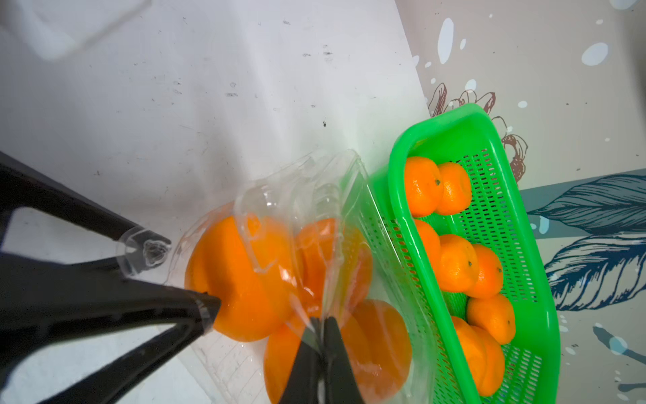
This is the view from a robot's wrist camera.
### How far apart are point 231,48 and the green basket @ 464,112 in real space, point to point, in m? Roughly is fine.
About 0.28 m, straight-line.

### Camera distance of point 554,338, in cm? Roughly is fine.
I'd estimate 34 cm.

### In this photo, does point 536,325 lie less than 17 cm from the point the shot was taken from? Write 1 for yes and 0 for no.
0

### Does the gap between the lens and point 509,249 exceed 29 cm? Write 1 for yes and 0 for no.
1

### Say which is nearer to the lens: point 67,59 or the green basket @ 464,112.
Closer: point 67,59

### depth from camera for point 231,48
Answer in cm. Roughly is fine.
The camera is 23 cm from point 231,48.

